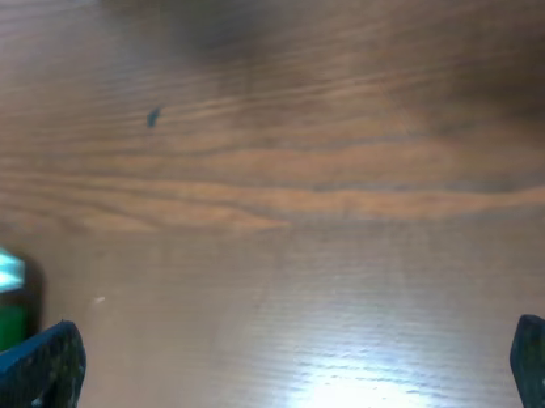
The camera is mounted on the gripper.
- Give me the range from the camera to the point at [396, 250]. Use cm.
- 23.3 cm from the camera.
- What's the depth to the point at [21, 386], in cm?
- Depth: 7.8 cm.
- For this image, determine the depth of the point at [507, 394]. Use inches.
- 8.0 in.
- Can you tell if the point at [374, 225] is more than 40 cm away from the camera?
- no
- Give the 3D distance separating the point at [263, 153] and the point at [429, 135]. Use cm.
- Around 10.2 cm, point to point.
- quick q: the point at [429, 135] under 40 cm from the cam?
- yes
